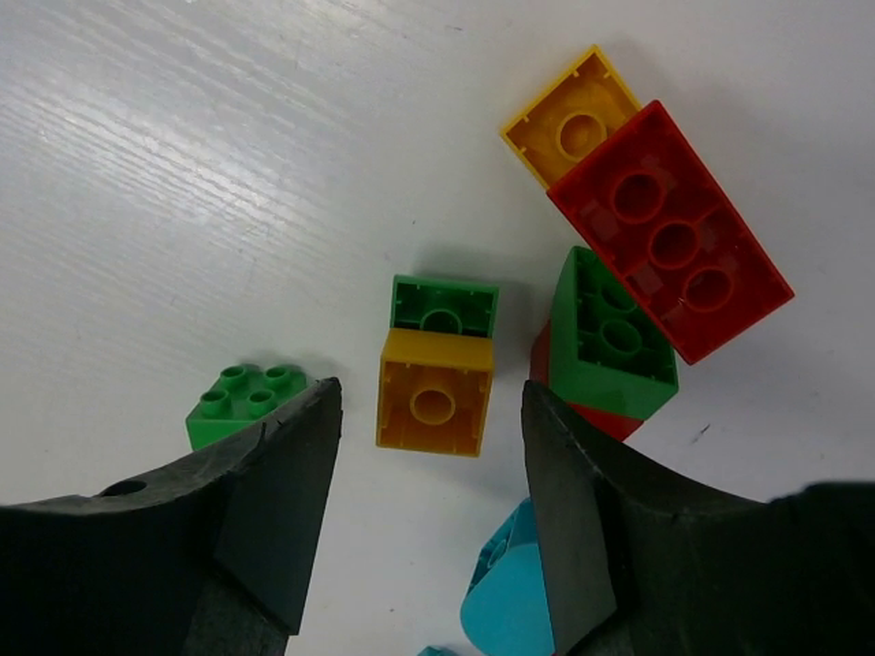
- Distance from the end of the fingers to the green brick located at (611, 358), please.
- 5.3 centimeters
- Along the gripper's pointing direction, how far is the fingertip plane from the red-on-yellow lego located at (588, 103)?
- 5.4 centimeters
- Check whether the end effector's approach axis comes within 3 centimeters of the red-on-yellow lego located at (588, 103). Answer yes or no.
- No
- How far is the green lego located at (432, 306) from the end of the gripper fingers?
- 2.9 centimeters
